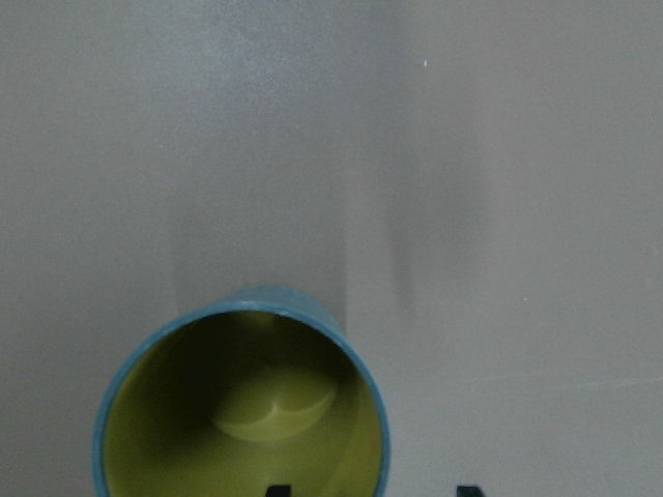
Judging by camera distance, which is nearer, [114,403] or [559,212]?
[114,403]

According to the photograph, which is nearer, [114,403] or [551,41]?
[114,403]

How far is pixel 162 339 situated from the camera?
140 millimetres

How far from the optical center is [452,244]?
23.4cm

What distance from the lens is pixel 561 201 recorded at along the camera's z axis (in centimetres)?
23.8

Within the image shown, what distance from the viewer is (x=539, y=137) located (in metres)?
0.237

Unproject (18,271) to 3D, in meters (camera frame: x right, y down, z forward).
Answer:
(-0.143, 0.011, 0.218)

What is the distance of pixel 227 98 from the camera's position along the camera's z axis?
0.224 metres

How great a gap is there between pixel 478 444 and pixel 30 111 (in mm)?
264

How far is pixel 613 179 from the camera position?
0.788 feet

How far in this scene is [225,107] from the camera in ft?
0.735

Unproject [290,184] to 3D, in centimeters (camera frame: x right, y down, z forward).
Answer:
(-2.0, -2.9, 22.7)

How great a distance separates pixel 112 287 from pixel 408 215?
143mm

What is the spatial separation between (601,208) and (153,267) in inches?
8.68

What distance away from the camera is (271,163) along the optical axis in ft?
0.742

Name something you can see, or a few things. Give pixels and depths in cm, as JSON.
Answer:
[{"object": "table", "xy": [488, 155], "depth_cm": 23.5}, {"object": "cup", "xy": [243, 414], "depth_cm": 22.6}]

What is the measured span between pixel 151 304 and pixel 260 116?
0.102 m

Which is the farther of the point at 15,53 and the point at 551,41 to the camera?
the point at 551,41
